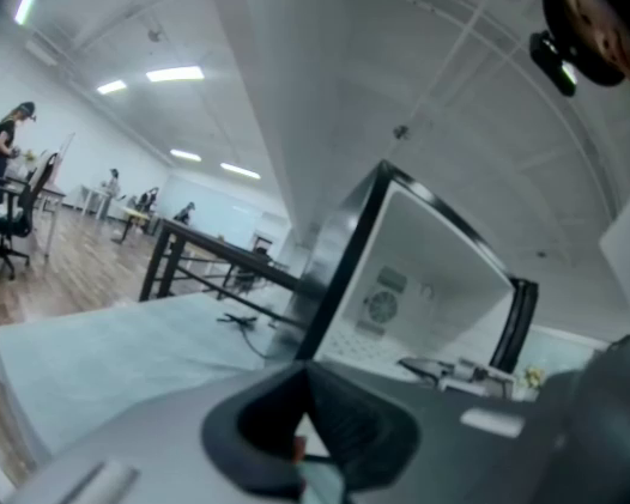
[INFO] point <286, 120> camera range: 1505 mm.
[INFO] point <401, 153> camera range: 2339 mm.
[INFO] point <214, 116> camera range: 2591 mm.
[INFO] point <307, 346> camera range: 195 mm.
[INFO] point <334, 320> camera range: 202 mm.
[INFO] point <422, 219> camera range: 254 mm.
